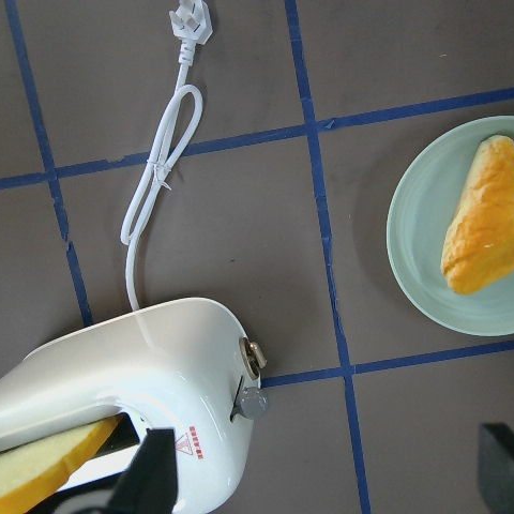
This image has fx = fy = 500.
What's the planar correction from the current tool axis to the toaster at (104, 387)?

0.14 meters left, then 0.05 meters down

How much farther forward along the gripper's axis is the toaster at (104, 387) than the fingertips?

0.17 meters

